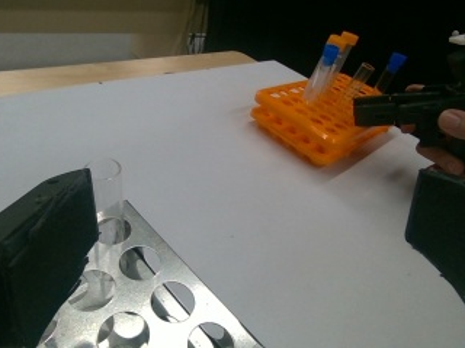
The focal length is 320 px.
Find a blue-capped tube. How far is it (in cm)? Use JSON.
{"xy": [318, 79], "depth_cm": 36.7}
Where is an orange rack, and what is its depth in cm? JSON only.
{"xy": [313, 126], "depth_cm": 35.4}
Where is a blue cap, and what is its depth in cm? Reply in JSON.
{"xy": [398, 58], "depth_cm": 37.1}
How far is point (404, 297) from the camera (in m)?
0.257
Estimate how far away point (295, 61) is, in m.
1.333
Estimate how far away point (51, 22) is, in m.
1.378
